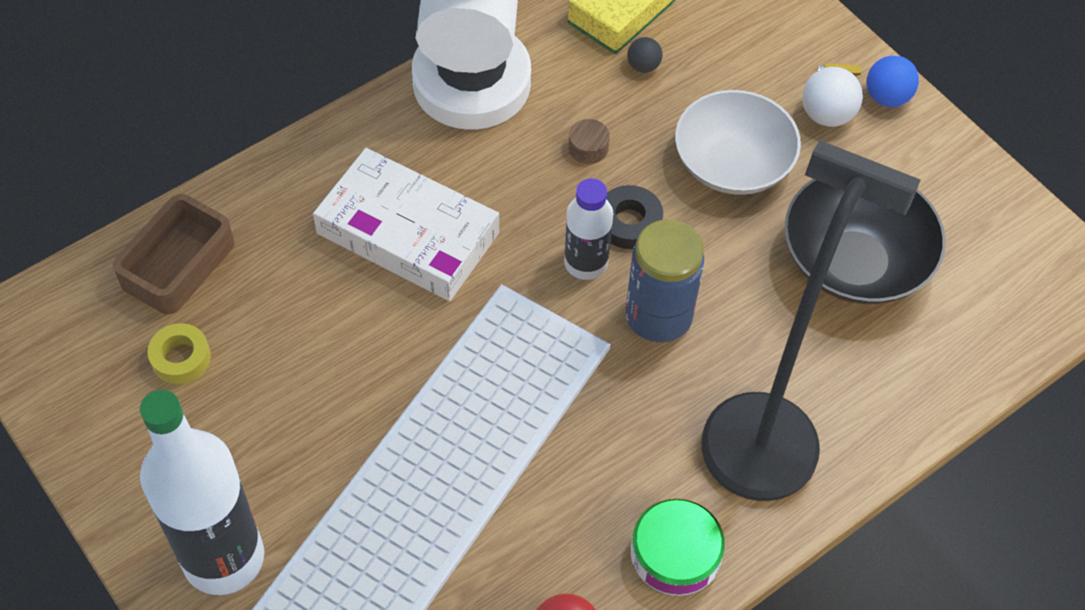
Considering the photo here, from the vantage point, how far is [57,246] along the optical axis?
2.438 meters

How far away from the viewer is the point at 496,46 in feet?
5.189

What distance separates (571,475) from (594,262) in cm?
22.7

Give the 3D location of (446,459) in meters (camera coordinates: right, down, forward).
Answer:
(-0.092, 0.148, 1.467)

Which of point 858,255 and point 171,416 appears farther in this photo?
point 858,255

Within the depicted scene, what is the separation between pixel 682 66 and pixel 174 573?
0.789 m

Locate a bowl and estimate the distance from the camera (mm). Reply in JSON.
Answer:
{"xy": [737, 141], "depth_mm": 1683}

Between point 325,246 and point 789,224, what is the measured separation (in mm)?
482

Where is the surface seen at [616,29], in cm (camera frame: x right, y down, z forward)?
(8.3, -30.8, 171.5)

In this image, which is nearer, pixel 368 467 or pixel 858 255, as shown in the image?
pixel 368 467

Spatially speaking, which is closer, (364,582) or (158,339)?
(364,582)

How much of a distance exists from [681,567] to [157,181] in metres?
1.415

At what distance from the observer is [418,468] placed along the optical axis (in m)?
1.462

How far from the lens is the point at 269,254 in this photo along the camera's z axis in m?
1.601

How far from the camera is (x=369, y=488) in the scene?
4.748 ft

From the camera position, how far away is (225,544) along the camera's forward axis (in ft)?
4.339

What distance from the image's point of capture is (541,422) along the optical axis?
1486 millimetres

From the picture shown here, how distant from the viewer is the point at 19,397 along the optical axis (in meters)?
1.509
